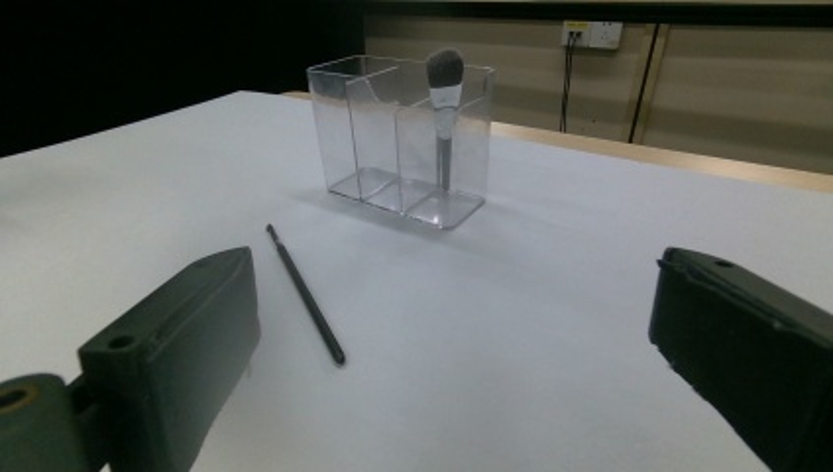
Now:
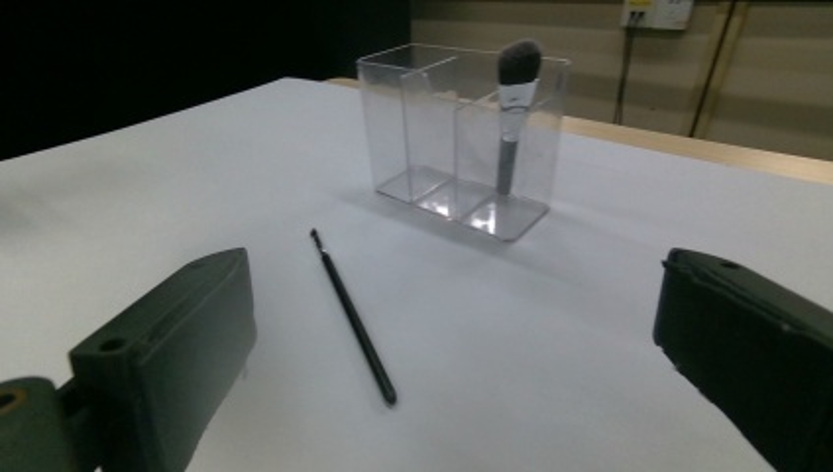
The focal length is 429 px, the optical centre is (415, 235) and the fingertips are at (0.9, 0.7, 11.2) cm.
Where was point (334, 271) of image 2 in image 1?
[289, 260]
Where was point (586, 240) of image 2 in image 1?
[518, 227]
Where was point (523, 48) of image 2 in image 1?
[447, 55]
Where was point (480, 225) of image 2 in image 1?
[423, 216]
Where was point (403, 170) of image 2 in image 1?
[353, 171]
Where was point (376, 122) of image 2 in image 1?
[325, 126]
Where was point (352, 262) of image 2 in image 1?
[306, 252]
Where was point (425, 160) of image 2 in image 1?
[373, 162]
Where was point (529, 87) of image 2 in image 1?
[456, 90]
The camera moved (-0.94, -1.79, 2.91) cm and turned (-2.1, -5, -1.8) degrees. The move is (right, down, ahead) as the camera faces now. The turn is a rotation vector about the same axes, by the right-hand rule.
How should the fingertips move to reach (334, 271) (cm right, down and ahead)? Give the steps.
Same point in image 1: (289, 260)
Lens distortion: small
Corrected for the turn = (289, 260) rotated by (2.1, 5, 1.8) degrees = (328, 241)
Parallax in y = 241 − 271 = -30 px
Pixels from centre = 241 − 235 = 6 px
Depth = (focal length × move down − pixels from centre × move ahead) ÷ parallax = (429 × (-1.79) − 6 × 2.91) ÷ (-30) = (-767.91 − 17.46) ÷ (-30) = -785.37 ÷ (-30) = 26.2 cm
Right of the camera = (x − centre x) × depth ÷ focal length = (334 − 415) × 26.2 ÷ 429 = -4.9 cm
Down from the camera = (y − centre y) × depth ÷ focal length = (271 − 235) × 26.2 ÷ 429 = 2.2 cm
Offset = (right, down, depth) − fingertips = (-4.9, 2.2, 26.2) − (0.9, 0.7, 11.2) = (-5.8, 1.5, 15.0) cm
Between the fingers? no
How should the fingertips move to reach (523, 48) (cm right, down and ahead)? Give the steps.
Same point in image 1: (447, 55)
Lens distortion: small
Corrected for the turn = (447, 55) rotated by (2.1, 5, 1.8) degrees = (492, 36)
Parallax in x = 492 − 523 = -31 px
Pixels from centre = 492 − 415 = 77 px
Depth = (focal length × move right − pixels from centre × move ahead) ÷ parallax = (429 × (-0.94) − 77 × 2.91) ÷ (-31) = (-403.26 − 224.07) ÷ (-31) = -627.33 ÷ (-31) = 20.2 cm
Right of the camera = (x − centre x) × depth ÷ focal length = (523 − 415) × 20.2 ÷ 429 = 5.1 cm
Down from the camera = (y − centre y) × depth ÷ focal length = (48 − 235) × 20.2 ÷ 429 = -8.8 cm
Offset = (right, down, depth) − fingertips = (5.1, -8.8, 20.2) − (0.9, 0.7, 11.2) = (4.2, -9.5, 9.0) cm
Between the fingers? no
